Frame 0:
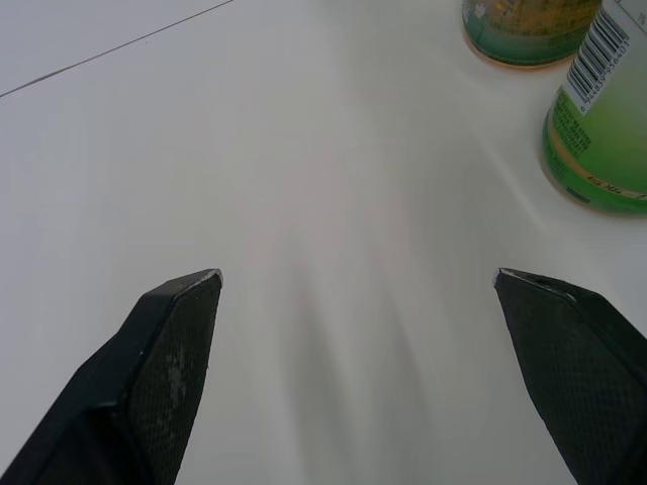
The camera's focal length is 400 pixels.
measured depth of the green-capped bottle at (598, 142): 5.2in.
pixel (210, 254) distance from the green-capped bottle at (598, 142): 6.2in.
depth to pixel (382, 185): 7.0in.
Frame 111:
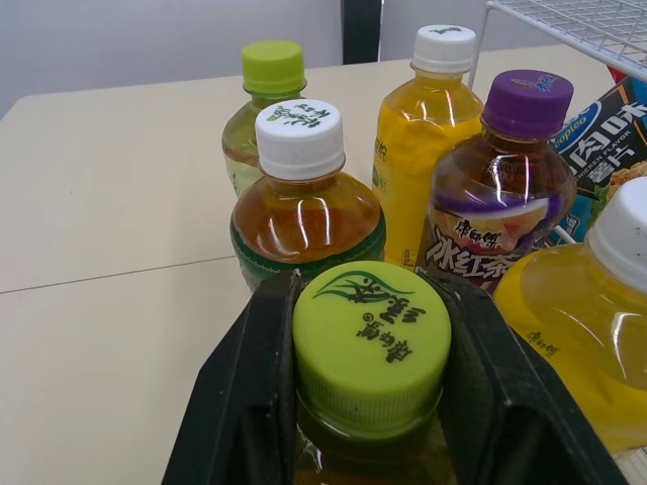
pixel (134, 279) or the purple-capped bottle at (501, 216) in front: The purple-capped bottle at (501, 216).
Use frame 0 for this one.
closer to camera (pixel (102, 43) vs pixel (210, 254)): Pixel (210, 254).
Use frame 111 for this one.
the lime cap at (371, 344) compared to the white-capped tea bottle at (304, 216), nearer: The lime cap.
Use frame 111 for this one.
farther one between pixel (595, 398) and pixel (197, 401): Pixel (595, 398).
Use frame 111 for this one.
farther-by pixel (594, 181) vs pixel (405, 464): 6.5in.
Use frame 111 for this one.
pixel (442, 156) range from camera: 7.4in.
